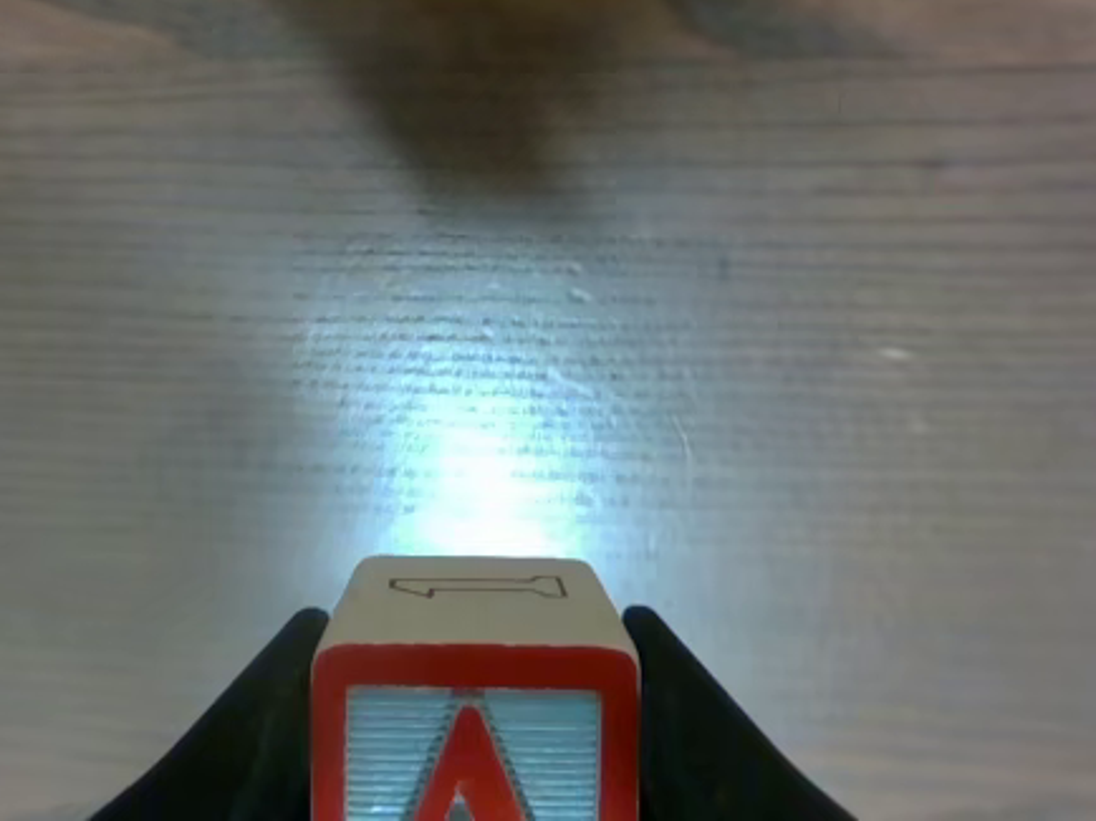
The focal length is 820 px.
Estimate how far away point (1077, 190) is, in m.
0.14
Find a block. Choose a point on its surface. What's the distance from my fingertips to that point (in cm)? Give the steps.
Where the fingertips would meet: at (452, 657), depth ~ 9.5 cm
Block: at (473, 683), depth ~ 7.2 cm
Forward = object depth - fingertip depth = 7.2 - 9.5 = -2.3 cm
Right of the fingertips ~ 0.2 cm
Down from the fingertips ~ -0.6 cm
Distance = sqrt(forward**2 + right**2 + down**2) = sqrt((-2.3)**2 + 0.2**2 + (-0.6)**2) = 2.4 cm
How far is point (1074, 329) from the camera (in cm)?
15.2
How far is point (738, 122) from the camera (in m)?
0.14
